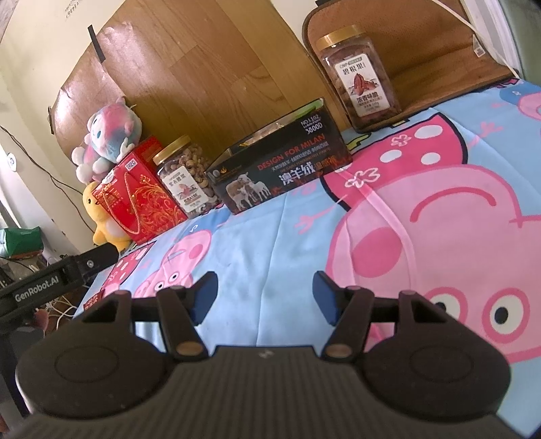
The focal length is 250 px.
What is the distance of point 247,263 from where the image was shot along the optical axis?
266 millimetres

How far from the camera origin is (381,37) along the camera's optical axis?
342 millimetres

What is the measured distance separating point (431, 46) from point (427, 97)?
0.149 metres

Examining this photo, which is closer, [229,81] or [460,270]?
[460,270]

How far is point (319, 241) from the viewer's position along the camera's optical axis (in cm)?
22.7

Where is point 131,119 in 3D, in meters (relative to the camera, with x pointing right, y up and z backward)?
(-0.295, 0.216, -0.476)

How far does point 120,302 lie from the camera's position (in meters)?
0.075

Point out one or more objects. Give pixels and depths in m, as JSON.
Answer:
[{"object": "nut jar", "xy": [185, 178], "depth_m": 0.460}, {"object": "red gift box", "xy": [138, 202], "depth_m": 0.520}, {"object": "open black box", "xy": [280, 172], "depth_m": 0.335}]

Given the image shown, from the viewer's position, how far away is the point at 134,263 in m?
0.505

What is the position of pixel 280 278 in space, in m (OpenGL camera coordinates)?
(0.015, -0.055, -0.219)

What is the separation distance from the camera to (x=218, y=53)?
432mm

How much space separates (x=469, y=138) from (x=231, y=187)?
320 mm

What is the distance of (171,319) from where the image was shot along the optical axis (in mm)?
69

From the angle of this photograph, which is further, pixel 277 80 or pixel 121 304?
pixel 277 80

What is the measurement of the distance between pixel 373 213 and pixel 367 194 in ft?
0.100

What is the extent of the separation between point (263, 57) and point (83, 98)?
1.684 ft

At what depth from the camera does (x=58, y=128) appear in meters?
0.575

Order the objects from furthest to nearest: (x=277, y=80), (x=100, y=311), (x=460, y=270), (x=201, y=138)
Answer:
(x=201, y=138), (x=277, y=80), (x=460, y=270), (x=100, y=311)
